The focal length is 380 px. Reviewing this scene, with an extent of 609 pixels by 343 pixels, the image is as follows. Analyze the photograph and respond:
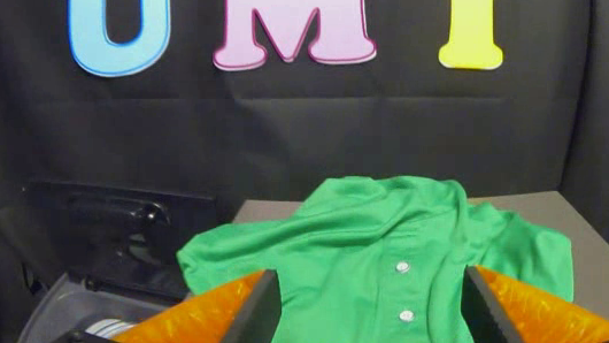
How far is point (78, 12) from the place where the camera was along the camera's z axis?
29.33 inches

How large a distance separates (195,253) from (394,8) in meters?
0.712

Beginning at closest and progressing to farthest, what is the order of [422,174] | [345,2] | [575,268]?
[575,268], [345,2], [422,174]

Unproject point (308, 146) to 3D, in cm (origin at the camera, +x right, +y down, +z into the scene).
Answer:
(0.9, -6.5, 87.3)

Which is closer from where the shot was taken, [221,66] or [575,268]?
[575,268]

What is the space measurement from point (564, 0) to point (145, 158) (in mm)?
1154

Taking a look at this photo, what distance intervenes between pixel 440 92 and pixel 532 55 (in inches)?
10.67

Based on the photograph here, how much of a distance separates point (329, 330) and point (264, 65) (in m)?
0.693

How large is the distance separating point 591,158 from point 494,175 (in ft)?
0.884

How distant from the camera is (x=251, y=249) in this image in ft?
1.065

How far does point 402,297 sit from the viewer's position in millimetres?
260

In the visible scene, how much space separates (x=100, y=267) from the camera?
57.1 cm

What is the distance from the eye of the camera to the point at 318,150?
87.6 centimetres

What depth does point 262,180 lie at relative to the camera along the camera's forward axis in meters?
0.909

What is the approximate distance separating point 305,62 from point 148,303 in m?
0.637

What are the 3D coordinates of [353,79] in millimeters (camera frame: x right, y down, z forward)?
(106, -232, 810)

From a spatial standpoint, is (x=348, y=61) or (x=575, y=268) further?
(x=348, y=61)

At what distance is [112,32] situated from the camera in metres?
0.770

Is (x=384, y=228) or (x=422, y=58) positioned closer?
(x=384, y=228)

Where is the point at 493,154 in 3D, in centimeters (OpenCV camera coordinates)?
(47.7, -3.9, 87.2)

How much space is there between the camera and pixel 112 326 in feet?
1.728

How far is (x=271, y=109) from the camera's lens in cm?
84.1

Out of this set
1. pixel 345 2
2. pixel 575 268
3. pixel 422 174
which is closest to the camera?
pixel 575 268
